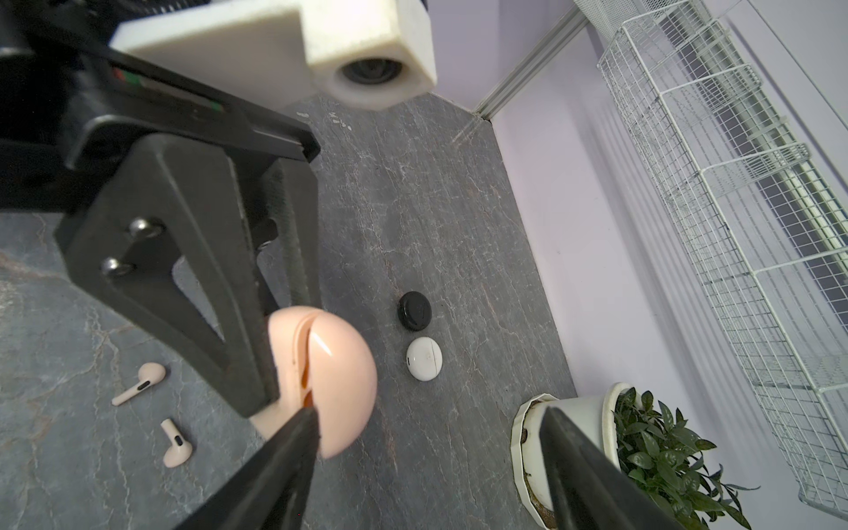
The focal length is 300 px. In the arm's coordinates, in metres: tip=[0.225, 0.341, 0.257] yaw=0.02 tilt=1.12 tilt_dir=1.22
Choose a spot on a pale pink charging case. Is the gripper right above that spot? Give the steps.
Pale pink charging case: pixel (322, 354)
Spot straight below the gripper: (264, 437)
Error right in the image ~ -0.034 m, ignoring height (the point only appears right of the landing spot because of the viewpoint)
Error up in the image ~ 0.018 m
Image right, in the arm's axes = (cos(yaw), sin(yaw)) = (cos(0.02), sin(0.02)) = (1.000, 0.020)
Image up, in the arm's axes = (-sin(yaw), cos(yaw)) = (-0.020, 1.000)
Move = error right * image right + error up * image up = -0.034 * (1.000, 0.020) + 0.018 * (-0.020, 1.000) = (-0.034, 0.017) m
Goal = tip + move = (0.225, 0.341) + (-0.034, 0.017) = (0.191, 0.358) m
Length of the move = sqrt((-0.034)**2 + 0.017**2) = 0.038 m
Lined up (within 0.02 m)? 0.038 >= 0.02, so no
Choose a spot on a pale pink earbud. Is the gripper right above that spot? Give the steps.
Pale pink earbud: pixel (151, 372)
Spot straight below the gripper: (264, 437)
Error right in the image ~ -0.092 m
Error up in the image ~ 0.039 m
Image right, in the arm's axes = (cos(yaw), sin(yaw)) = (cos(0.02), sin(0.02)) = (1.000, 0.020)
Image up, in the arm's axes = (-sin(yaw), cos(yaw)) = (-0.020, 1.000)
Move = error right * image right + error up * image up = -0.092 * (1.000, 0.020) + 0.039 * (-0.020, 1.000) = (-0.093, 0.037) m
Goal = tip + move = (0.225, 0.341) + (-0.093, 0.037) = (0.132, 0.378) m
Length of the move = sqrt((-0.093)**2 + 0.037**2) = 0.100 m
Lined up (within 0.02 m)? 0.100 >= 0.02, so no
